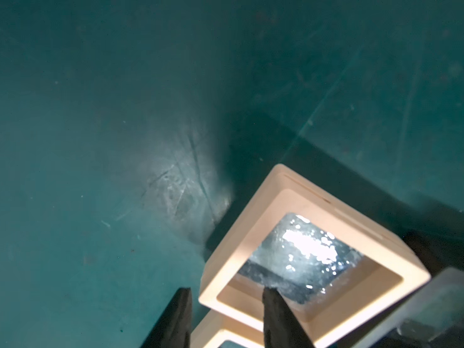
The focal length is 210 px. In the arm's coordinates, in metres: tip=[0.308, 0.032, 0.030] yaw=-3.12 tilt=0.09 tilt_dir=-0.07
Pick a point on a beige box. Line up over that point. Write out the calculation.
Beige box: pixel (297, 233)
Where the gripper would land: (229, 293)
Offset right in the image ≈ 0.030 m
Offset up in the image ≈ 0.025 m
Image right, in the arm's axes = (cos(yaw), sin(yaw)) = (cos(-3.12), sin(-3.12)) = (-1.000, -0.022)
Image up, in the arm's axes = (-sin(yaw), cos(yaw)) = (0.022, -1.000)
Move = offset right · image right + offset up · image up = 0.030 · (-1.000, -0.022) + 0.025 · (0.022, -1.000) = (-0.029, -0.026) m
New position = tip + move = (0.308, 0.032) + (-0.029, -0.026) = (0.279, 0.006) m
Distance to move = √((-0.029)² + (-0.026)²) = 0.039 m
Already lined up (within 0.02 m)? 0.039 ≥ 0.02, so no
